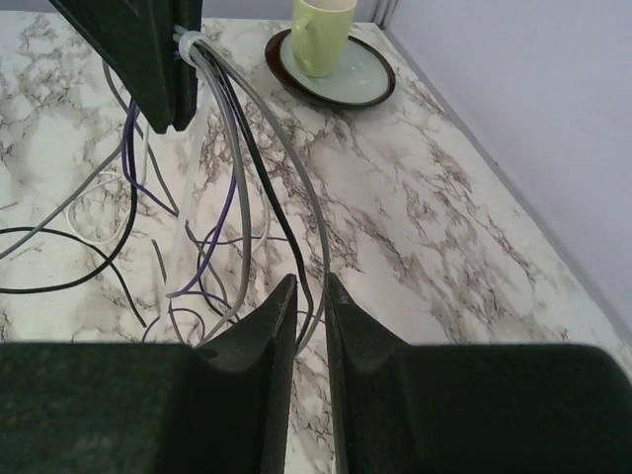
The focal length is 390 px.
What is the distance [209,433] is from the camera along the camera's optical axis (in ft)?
0.150

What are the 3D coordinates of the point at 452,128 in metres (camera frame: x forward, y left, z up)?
(0.612, -0.214, 0.174)

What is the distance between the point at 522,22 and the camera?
0.539 metres

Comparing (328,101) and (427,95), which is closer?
(328,101)

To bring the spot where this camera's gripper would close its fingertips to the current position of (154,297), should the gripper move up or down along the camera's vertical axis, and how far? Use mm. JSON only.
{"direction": "down", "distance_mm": 35}

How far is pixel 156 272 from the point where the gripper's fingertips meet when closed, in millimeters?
260

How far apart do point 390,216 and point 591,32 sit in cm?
33.1

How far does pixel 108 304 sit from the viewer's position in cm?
33.6

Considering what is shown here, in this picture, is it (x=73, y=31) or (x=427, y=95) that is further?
(x=427, y=95)

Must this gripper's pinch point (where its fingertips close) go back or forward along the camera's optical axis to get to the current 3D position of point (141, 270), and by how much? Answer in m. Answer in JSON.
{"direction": "forward", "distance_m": 0.212}

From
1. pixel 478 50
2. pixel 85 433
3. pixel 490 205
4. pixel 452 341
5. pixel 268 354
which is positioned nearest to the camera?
pixel 85 433

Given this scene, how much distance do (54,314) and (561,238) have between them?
1.955 feet

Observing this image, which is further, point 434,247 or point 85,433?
point 434,247

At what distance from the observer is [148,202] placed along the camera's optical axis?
1.328 feet

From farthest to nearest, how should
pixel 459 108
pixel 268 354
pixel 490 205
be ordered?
pixel 459 108, pixel 490 205, pixel 268 354

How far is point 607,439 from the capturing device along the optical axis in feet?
0.095

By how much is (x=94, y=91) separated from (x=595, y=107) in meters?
0.624

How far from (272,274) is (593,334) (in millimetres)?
375

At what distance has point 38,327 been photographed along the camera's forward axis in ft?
1.025

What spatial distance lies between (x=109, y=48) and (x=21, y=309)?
0.277 meters

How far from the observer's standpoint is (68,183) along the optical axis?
0.396 m

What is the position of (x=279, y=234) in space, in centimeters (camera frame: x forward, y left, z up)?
(42.0, 4.1, 0.5)

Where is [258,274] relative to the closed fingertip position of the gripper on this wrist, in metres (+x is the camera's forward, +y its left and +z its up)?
(0.238, 0.054, -0.017)

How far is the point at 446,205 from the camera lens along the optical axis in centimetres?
50.7

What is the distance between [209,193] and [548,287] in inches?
16.38

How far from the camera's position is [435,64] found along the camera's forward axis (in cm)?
69.9

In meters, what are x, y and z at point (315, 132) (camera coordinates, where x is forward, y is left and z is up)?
(0.530, 0.003, 0.145)
